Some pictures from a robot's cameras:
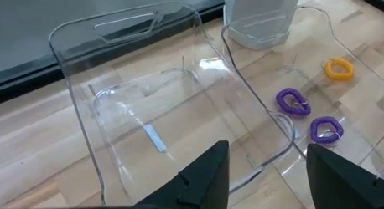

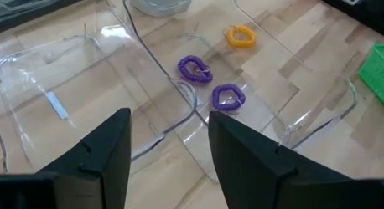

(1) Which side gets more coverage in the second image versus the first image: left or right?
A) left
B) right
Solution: B) right
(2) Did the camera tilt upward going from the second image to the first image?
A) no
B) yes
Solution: B) yes
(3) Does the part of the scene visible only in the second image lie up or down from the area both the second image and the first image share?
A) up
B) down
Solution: B) down
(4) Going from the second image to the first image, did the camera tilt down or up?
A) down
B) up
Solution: B) up
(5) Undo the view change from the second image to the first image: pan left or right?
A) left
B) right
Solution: B) right
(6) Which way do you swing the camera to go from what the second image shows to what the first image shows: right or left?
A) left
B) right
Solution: A) left
